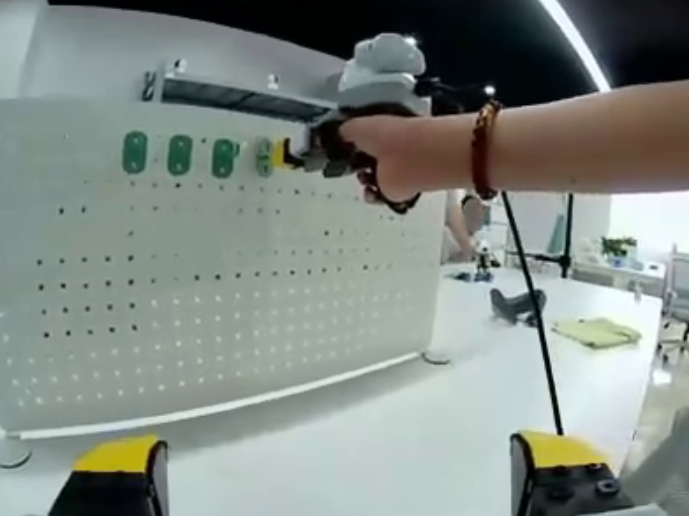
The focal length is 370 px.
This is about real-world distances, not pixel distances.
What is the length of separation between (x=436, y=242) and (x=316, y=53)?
3237mm

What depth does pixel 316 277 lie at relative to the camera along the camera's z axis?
50.6cm

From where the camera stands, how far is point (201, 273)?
401 millimetres

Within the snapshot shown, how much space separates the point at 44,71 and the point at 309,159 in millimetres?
2806

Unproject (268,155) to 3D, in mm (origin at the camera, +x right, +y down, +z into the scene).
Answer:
(-91, -124, 432)

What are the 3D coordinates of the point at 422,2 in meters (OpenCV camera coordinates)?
(0.727, -2.345, 2.785)

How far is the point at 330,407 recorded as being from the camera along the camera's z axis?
0.478 m

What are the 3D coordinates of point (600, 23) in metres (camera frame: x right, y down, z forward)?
(2.446, -2.240, 2.382)

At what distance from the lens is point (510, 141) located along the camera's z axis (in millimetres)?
199

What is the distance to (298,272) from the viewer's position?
1.596 ft

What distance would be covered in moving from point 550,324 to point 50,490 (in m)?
1.106

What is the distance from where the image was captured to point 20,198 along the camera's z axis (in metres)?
0.258

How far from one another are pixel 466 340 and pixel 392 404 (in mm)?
358

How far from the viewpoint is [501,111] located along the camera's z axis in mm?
210

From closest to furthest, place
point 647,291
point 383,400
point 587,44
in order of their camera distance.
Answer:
point 383,400 < point 587,44 < point 647,291

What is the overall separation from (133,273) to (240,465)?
23.2cm

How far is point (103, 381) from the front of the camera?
0.336 metres

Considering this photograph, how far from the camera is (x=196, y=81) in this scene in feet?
6.620

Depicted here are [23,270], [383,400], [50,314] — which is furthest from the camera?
[383,400]

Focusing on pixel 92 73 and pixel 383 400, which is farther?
pixel 92 73

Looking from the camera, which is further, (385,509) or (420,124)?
(385,509)

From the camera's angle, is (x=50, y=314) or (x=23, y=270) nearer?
(x=23, y=270)

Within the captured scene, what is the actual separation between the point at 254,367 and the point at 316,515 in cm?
22.7
